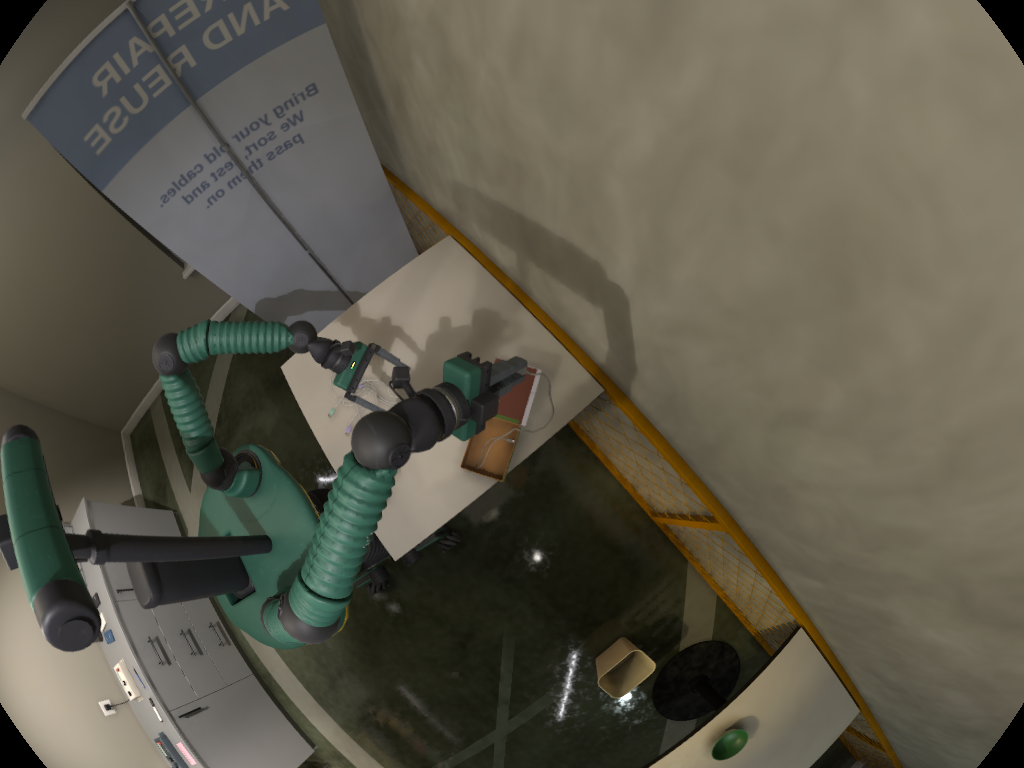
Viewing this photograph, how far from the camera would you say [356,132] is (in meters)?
0.94

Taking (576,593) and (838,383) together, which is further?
(576,593)

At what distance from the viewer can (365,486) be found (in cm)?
36.1

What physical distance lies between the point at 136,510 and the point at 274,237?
6.725ft

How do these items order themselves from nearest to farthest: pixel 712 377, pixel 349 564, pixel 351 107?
pixel 349 564 → pixel 712 377 → pixel 351 107

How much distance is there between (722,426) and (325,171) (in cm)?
141.9

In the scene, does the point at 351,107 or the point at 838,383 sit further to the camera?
the point at 351,107

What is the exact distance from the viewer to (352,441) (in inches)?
14.68

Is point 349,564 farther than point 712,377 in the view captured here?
No

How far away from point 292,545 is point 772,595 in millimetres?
1575

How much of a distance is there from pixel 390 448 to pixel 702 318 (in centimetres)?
52.1

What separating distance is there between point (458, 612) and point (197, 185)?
80.95 inches

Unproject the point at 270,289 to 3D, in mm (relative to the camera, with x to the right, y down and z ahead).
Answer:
(-1034, -405, 1284)

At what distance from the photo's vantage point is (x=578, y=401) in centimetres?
105.1

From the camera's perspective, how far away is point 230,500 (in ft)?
2.49

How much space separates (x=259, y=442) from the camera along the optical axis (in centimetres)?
186.3

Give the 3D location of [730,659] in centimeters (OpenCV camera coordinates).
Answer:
(118.8, 149.8, 131.9)

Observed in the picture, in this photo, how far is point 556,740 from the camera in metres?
1.26

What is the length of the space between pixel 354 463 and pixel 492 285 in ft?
3.03

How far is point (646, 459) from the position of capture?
1.17 m

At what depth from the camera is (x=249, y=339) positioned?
596mm

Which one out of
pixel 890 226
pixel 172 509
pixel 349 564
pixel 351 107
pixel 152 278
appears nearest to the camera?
pixel 890 226

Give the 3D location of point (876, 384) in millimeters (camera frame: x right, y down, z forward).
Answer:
(466, 1, 298)
